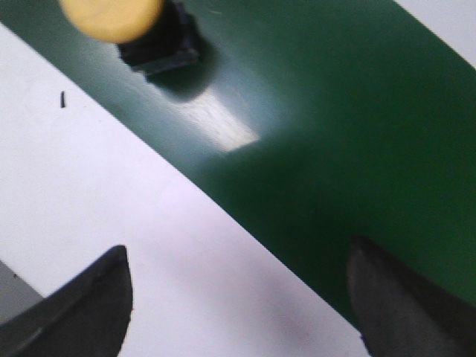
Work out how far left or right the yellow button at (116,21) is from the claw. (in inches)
1.7 to the left

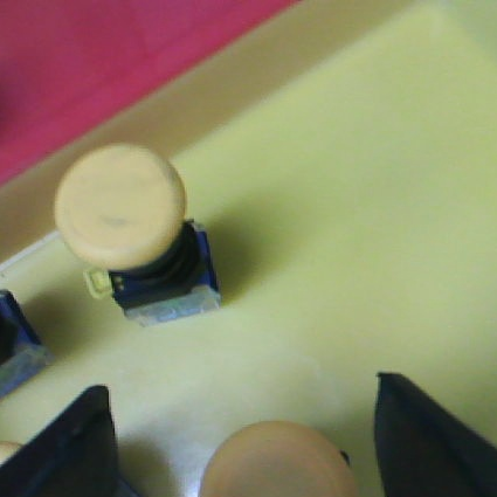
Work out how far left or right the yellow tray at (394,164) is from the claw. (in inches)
2.4 to the right

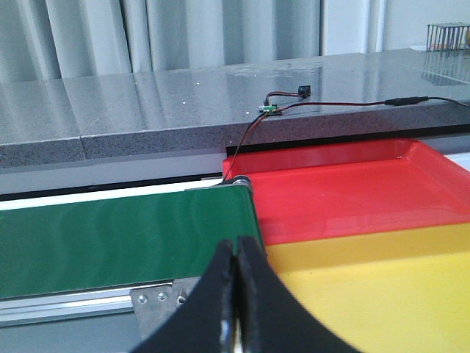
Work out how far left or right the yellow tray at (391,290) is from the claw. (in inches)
5.8 to the right

